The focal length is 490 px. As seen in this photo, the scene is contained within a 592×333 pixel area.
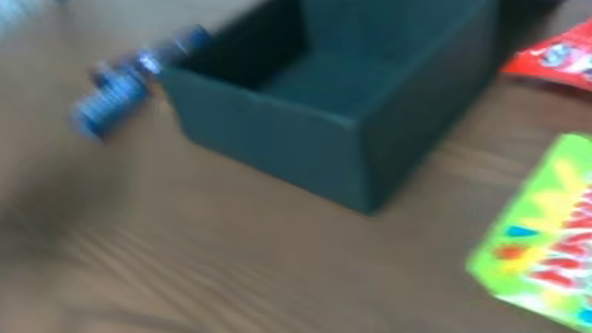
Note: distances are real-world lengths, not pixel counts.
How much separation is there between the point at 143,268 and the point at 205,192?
0.081 meters

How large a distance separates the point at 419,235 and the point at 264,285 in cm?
10.3

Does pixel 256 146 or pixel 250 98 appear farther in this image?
pixel 256 146

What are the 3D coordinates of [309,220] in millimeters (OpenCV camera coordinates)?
(9, 38, 342)

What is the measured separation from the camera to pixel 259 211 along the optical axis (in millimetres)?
359

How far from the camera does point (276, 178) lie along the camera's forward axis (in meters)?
0.384

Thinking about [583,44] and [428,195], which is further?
[583,44]

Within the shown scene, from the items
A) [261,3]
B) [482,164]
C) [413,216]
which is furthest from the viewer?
[261,3]

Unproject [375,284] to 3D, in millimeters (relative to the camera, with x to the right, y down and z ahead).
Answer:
(47, 70, 291)

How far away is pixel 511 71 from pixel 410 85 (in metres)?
0.129

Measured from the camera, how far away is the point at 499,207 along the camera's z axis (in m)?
0.318

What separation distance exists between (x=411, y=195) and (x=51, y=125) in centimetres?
40.5

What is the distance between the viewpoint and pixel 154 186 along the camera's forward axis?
40.7 centimetres

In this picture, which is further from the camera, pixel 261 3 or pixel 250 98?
pixel 261 3

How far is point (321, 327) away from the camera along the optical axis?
27.5 cm

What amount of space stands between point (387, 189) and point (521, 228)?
8.6 centimetres

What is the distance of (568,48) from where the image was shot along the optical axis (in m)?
0.386

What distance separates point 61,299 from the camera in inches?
13.04

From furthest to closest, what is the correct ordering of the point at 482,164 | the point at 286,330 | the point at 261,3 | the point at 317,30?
1. the point at 317,30
2. the point at 261,3
3. the point at 482,164
4. the point at 286,330

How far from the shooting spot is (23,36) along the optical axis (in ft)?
2.608

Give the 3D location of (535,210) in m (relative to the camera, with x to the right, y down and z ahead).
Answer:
(0.142, 0.026, 0.297)

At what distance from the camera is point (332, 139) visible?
30.1cm

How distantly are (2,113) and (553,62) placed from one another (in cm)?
59.1
